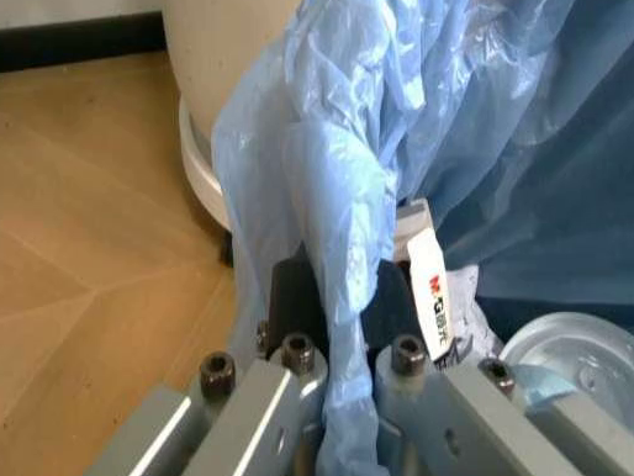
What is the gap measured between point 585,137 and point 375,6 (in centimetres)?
14.9

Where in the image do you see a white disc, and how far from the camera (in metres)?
(591,373), 0.217 metres

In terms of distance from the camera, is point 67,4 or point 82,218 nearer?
point 82,218

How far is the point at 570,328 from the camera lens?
227mm

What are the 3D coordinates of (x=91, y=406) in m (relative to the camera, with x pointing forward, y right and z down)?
(0.449, -0.264, 0.148)

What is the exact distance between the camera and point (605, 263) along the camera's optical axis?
227 mm

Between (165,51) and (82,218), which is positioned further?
(165,51)

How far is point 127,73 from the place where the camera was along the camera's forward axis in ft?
2.52

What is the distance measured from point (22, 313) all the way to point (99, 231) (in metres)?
0.13

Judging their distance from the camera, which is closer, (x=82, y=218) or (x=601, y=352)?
(x=601, y=352)

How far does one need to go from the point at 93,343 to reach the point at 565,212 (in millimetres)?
508

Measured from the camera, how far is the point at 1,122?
2.168ft

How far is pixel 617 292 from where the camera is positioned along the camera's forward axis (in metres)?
0.23

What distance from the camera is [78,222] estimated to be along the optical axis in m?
0.58

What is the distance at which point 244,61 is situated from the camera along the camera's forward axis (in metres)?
0.38

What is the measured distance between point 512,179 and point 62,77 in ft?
2.66

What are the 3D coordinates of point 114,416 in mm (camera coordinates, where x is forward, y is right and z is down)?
(446, -235, 155)

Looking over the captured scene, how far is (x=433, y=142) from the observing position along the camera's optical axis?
18.7cm
